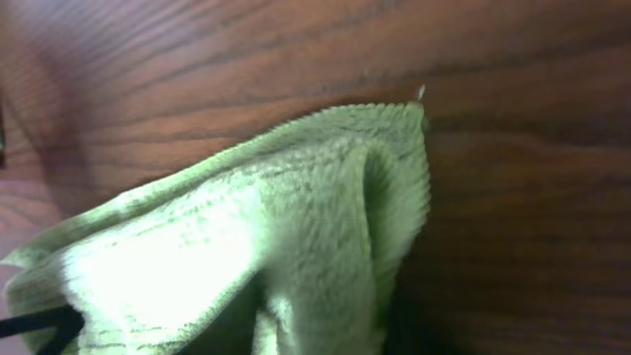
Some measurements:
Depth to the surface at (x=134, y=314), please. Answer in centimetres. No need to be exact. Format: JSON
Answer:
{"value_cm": 16}
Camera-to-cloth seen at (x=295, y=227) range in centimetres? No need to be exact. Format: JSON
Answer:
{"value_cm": 8}
